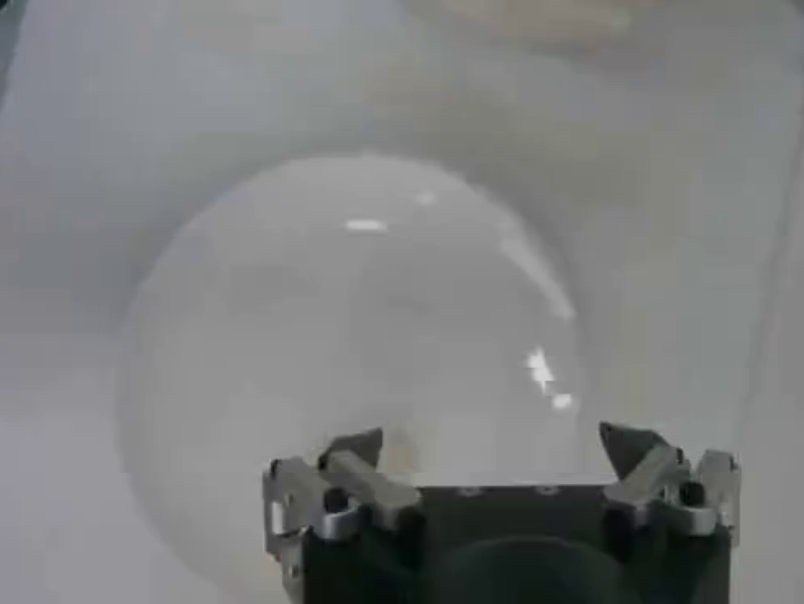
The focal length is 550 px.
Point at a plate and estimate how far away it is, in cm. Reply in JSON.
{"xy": [351, 330], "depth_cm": 37.2}
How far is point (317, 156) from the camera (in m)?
0.365
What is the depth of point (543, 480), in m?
0.418
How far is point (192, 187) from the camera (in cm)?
34.2
